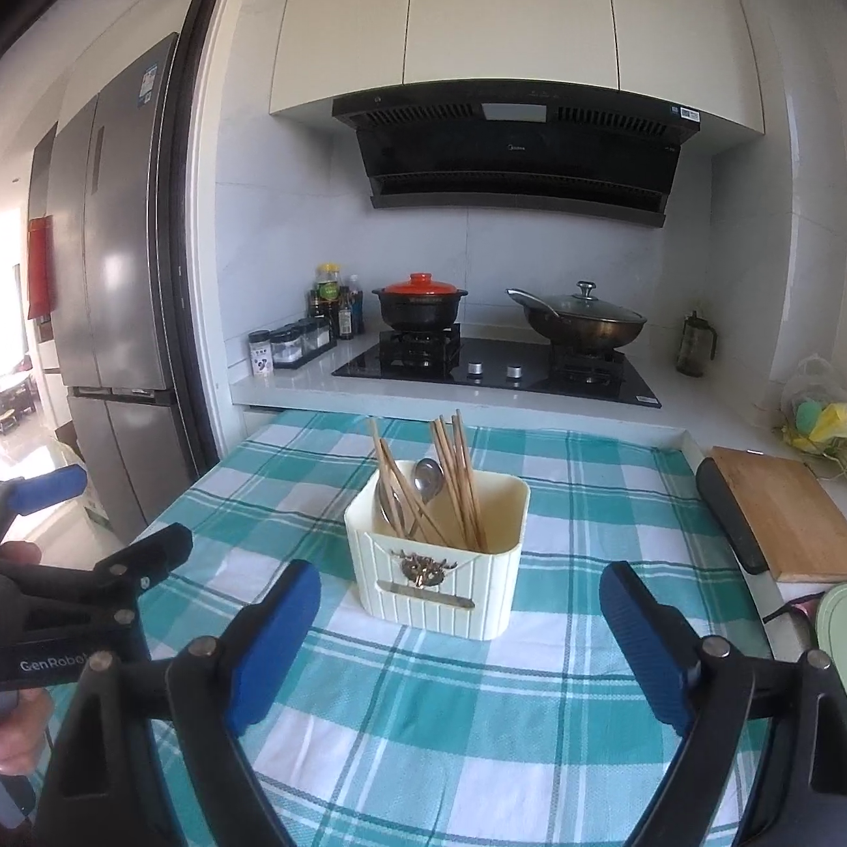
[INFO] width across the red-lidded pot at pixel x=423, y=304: 0.203 m
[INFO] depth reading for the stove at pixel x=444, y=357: 0.994 m
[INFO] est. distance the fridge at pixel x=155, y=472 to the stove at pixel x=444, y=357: 0.976 m
